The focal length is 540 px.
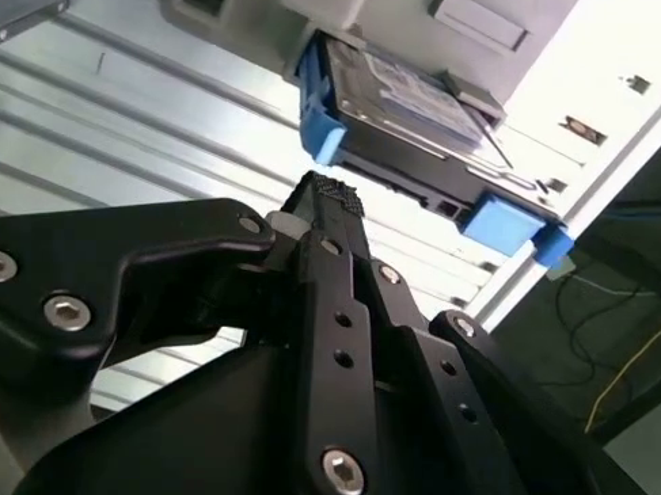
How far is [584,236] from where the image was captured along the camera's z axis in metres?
1.38

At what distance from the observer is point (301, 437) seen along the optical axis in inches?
2.59

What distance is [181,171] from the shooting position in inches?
14.73

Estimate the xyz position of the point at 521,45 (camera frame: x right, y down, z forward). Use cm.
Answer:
(11.1, -11.8, 32.0)

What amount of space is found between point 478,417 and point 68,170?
360 mm

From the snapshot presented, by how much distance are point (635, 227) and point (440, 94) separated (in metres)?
1.27

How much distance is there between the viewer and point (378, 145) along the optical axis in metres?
0.20

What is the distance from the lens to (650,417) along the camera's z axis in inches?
69.79

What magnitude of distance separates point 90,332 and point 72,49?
316mm

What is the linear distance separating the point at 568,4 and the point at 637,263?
1.30m

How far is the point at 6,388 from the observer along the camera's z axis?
66 mm

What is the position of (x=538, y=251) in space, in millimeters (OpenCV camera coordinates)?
(84, 2, 225)

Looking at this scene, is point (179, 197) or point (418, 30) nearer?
point (418, 30)

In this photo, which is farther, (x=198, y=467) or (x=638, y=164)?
(x=638, y=164)

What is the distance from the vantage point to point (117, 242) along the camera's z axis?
0.282 ft

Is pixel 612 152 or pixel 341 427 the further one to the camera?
pixel 612 152

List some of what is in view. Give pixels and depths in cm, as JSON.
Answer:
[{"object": "disk", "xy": [414, 118], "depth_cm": 22.9}]

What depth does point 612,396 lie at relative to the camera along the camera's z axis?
1.75 metres
